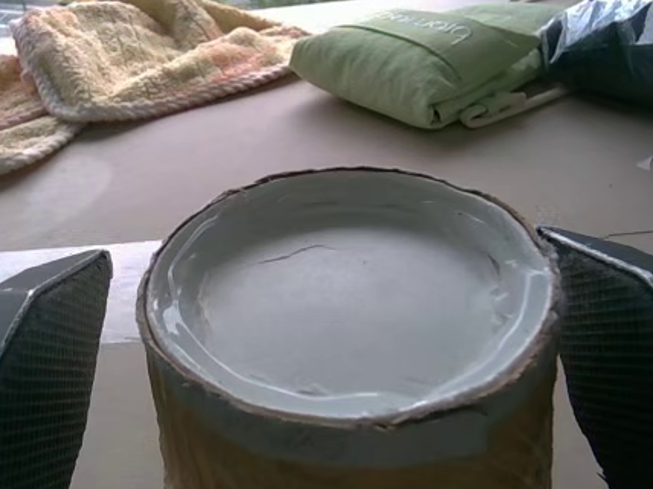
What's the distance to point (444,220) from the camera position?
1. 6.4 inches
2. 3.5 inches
2
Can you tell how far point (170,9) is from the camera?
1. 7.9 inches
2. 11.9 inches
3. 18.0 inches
3
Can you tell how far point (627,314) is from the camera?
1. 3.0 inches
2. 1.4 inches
1
